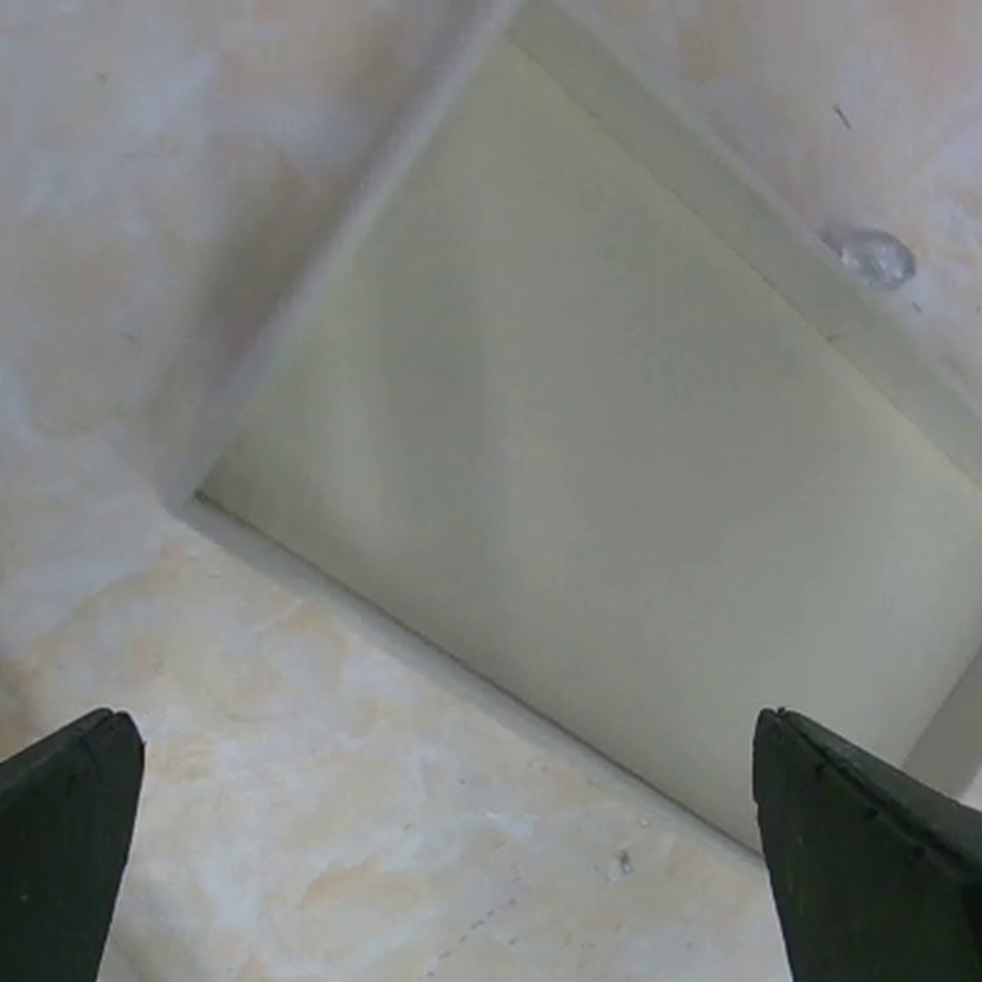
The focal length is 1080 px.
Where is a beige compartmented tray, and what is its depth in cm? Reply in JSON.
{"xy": [589, 434], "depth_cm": 26.7}
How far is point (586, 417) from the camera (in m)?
0.27
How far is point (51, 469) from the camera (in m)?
0.23
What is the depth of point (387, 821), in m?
0.28
